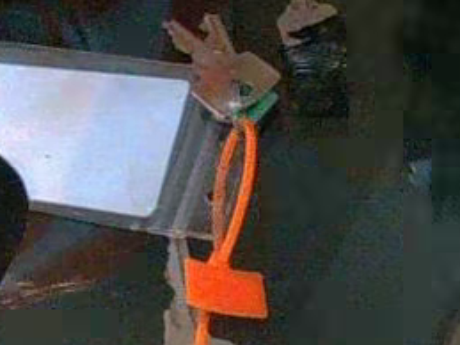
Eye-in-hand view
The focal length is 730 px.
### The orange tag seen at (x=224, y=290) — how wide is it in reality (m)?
approx. 0.014 m

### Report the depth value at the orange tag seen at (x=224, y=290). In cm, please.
approx. 20.2 cm

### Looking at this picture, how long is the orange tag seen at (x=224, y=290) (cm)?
approx. 2.3 cm

